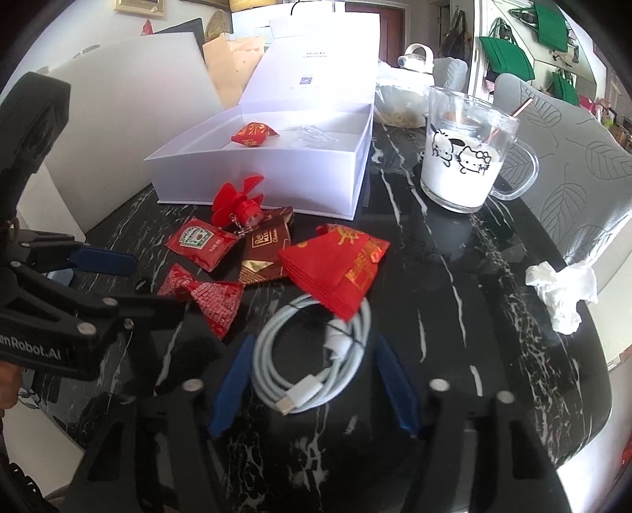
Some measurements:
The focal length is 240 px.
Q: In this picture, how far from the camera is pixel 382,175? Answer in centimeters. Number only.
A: 24.7
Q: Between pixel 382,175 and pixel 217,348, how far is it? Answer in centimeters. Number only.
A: 23.4
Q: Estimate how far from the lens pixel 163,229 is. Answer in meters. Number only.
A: 0.205
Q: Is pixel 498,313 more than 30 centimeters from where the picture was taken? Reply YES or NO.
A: NO
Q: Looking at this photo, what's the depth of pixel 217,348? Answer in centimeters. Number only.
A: 12.9
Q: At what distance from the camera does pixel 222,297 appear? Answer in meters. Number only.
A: 0.139
